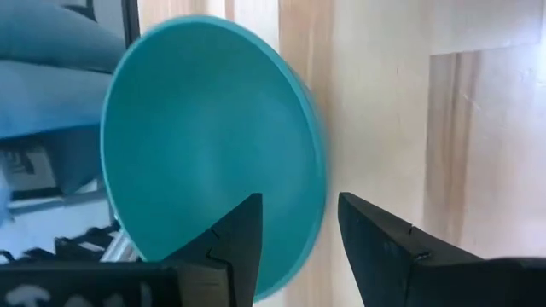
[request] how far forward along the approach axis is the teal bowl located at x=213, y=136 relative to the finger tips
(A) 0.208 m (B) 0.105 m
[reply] B
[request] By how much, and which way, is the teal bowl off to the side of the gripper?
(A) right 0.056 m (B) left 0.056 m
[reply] B
